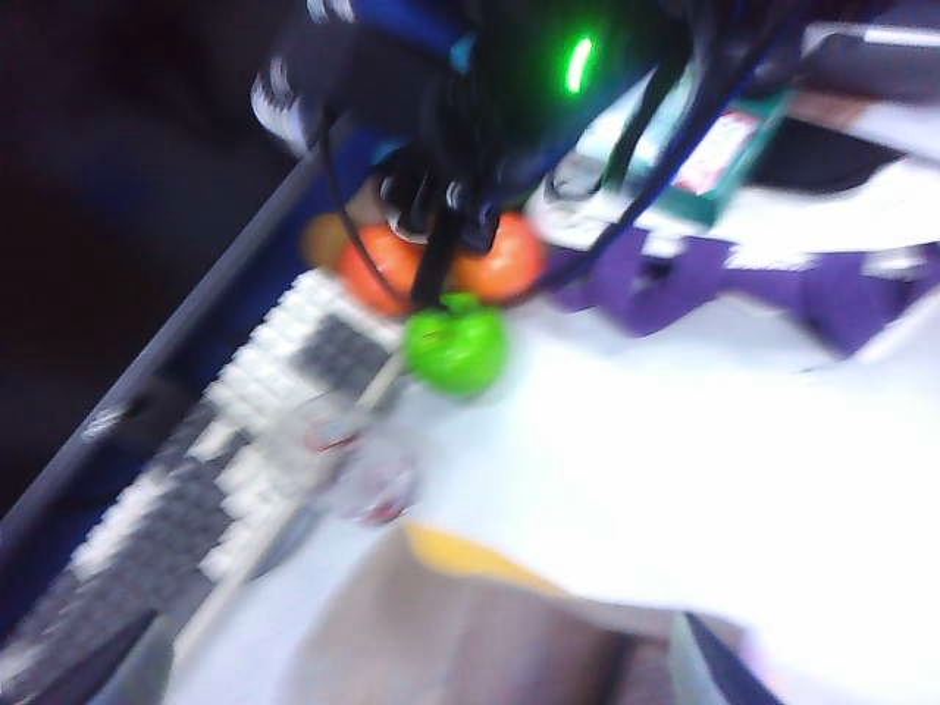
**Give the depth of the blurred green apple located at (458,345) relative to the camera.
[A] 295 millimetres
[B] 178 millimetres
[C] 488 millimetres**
[C] 488 millimetres

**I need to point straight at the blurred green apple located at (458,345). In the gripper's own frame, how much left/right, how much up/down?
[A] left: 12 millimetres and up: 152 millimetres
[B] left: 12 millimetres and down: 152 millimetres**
[B] left: 12 millimetres and down: 152 millimetres

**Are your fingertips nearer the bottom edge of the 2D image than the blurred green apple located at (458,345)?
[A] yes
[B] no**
[A] yes

